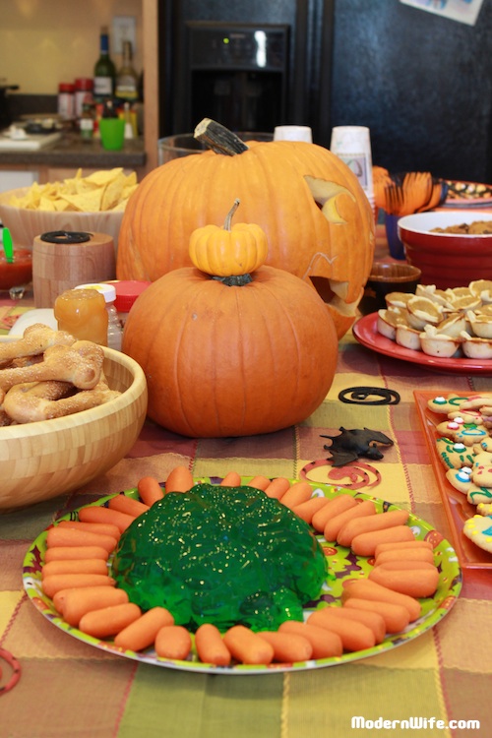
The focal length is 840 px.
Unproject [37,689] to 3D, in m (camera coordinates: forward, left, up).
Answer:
(0.64, 0.16, -0.24)

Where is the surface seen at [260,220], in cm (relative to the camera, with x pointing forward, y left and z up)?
(131, -2, 23)

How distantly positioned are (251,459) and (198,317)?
194 mm

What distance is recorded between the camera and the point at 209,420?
110cm

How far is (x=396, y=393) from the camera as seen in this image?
1.26 m

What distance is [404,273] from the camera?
1.61 metres

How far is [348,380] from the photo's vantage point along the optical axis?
4.39 ft

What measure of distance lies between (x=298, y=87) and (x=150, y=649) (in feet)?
10.5

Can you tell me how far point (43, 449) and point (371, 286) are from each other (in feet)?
3.00

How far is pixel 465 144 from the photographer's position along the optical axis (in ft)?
12.0

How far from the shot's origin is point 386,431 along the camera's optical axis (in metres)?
1.14

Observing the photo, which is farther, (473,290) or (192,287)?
(473,290)

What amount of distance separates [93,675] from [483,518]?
409 mm

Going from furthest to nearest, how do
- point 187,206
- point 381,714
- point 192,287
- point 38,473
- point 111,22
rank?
point 111,22, point 187,206, point 192,287, point 38,473, point 381,714

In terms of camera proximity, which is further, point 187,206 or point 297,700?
point 187,206

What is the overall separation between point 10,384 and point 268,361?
0.34m

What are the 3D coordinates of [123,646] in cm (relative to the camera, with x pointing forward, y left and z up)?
(64, 9, -21)

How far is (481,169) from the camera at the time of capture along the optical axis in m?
3.69

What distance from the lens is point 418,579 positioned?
0.72 metres

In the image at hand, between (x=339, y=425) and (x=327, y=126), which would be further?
(x=327, y=126)

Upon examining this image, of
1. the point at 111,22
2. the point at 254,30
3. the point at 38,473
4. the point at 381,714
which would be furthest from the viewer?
the point at 111,22

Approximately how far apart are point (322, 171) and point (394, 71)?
2.40 meters

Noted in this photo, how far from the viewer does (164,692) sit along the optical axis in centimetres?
63
